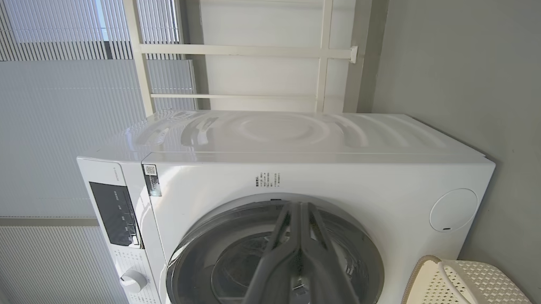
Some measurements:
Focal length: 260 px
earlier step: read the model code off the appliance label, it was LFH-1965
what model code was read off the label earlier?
LFH-1965
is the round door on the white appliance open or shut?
it's shut
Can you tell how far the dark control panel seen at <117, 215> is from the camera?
518 mm.
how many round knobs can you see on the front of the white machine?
there is one round knob.
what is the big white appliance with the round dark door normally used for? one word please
laundry
